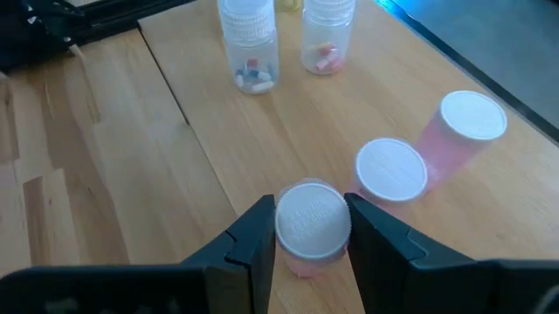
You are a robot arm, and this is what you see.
### For a 12 mm opening, is the white cap seen at (390, 169) narrow enough?
No

### How far back from the lens is the pink bottle seen at (466, 125) (mm)?
113

### i need the depth for the white cap seen at (390, 169)
(Unit: mm)
104

### What's the 3D distance the white cap seen at (390, 169) to the pink bottle seen at (466, 125) (mm)?
40

